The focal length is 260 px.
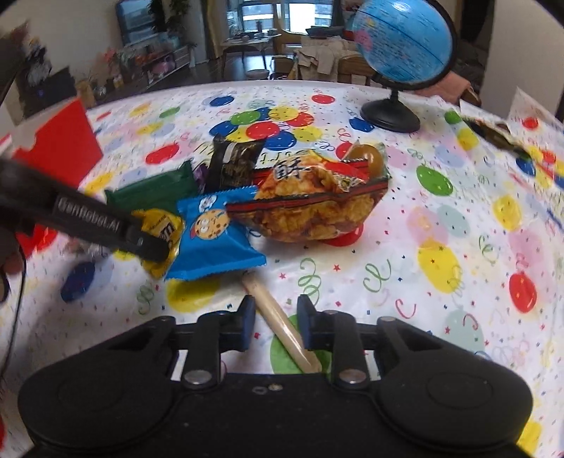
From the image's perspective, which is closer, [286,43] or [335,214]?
[335,214]

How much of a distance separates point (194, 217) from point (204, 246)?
35 mm

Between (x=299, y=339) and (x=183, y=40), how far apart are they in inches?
188.20

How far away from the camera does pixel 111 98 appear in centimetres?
207.4

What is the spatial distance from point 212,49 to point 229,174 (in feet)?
16.060

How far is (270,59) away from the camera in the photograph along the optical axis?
3.004 metres

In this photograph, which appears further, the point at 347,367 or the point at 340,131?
the point at 340,131

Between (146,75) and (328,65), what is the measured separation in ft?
8.058

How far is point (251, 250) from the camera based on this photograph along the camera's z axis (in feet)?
0.540

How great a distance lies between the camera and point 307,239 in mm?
180

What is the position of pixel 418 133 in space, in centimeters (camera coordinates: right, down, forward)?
(20.3, -15.3, 31.7)

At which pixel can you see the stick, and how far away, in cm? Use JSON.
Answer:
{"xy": [279, 317], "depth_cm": 15.8}

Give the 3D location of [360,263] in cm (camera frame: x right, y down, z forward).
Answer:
(6.1, 1.7, 18.6)

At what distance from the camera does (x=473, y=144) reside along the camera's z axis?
0.895 feet

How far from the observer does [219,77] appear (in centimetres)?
292.0

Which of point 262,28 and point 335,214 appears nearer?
point 335,214

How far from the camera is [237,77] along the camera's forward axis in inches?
110.71

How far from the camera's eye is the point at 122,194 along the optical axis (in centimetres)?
19.9
